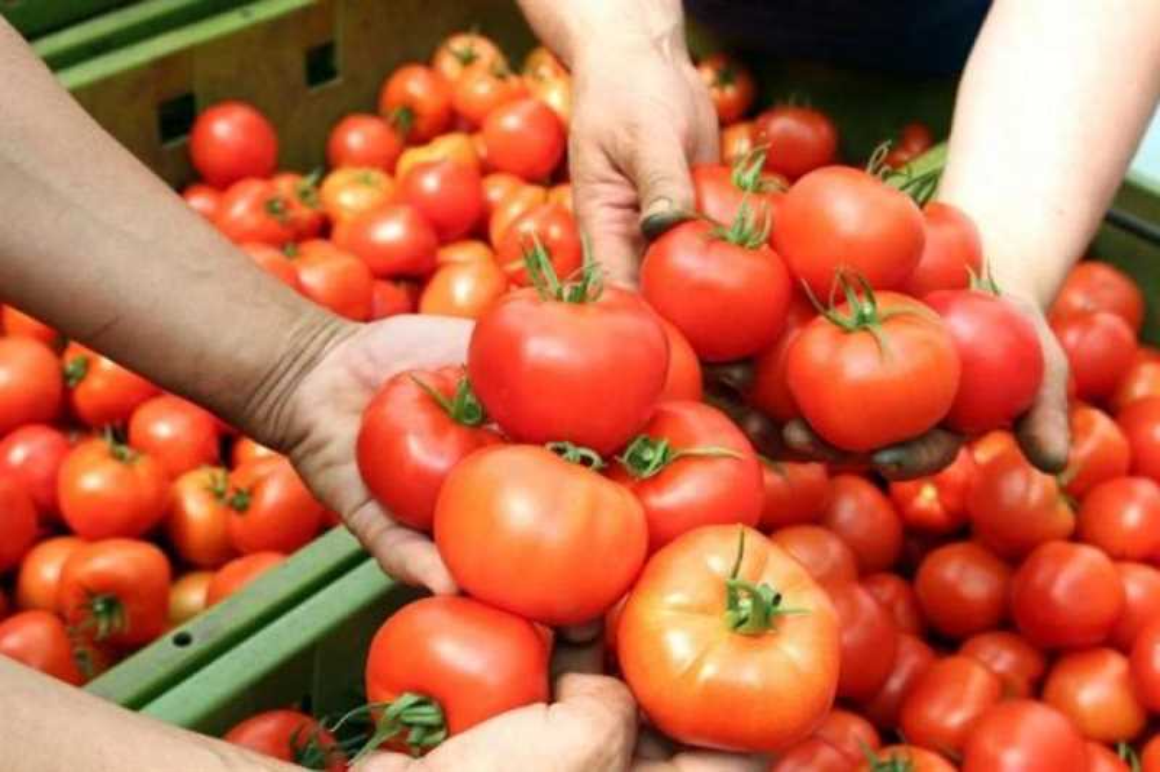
Please compute the straight-line distance between the large tomato seen at (730, 642) and the tomato seen at (540, 534).
7.6 centimetres
Looking at the picture, what's the actual width of the large tomato seen at (730, 642)?
8.1 centimetres
open gripper how much for the tomato seen at (540, 534)?
7.5 centimetres
